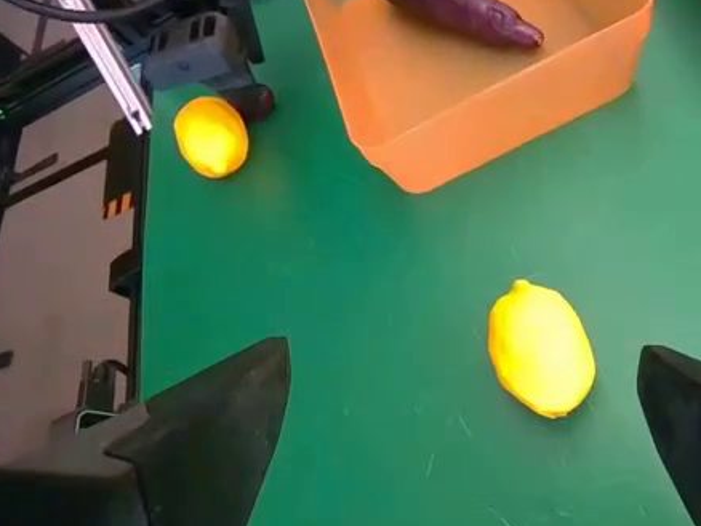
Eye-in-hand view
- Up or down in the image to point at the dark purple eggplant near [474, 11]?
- Up.
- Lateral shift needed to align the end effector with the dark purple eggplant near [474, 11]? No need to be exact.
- 26 mm right.
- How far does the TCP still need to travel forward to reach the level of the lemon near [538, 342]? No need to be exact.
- Around 122 mm.
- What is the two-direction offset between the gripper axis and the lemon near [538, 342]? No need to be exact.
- 44 mm right, 62 mm down.
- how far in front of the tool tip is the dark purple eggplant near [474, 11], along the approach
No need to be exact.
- Around 315 mm.
